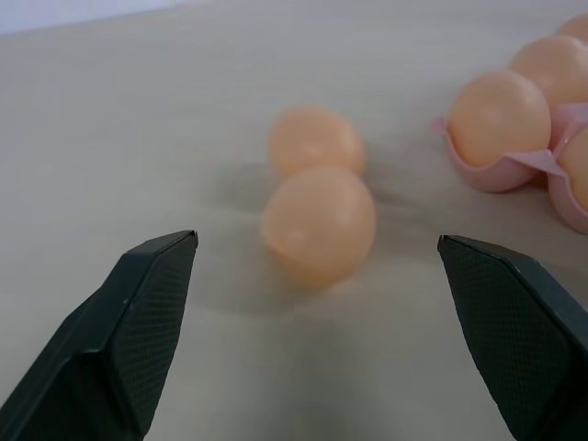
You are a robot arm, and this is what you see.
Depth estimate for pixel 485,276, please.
Approximately 7.9 cm.
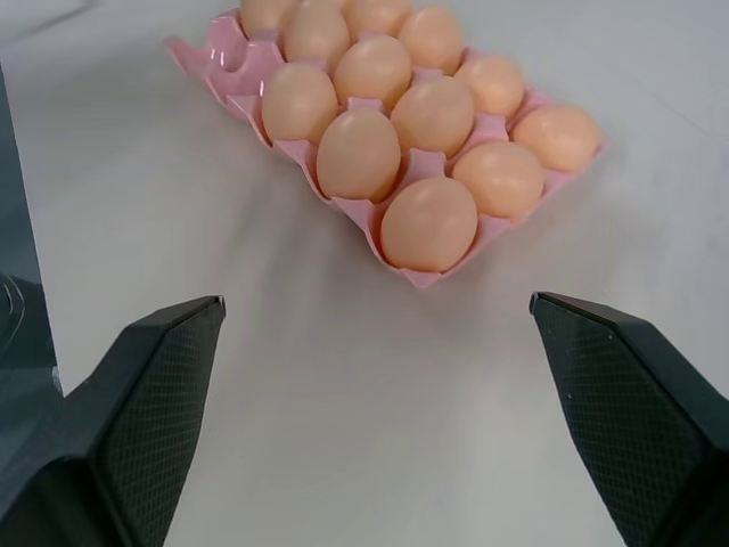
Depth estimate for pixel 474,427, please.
Approximately 17.0 cm.
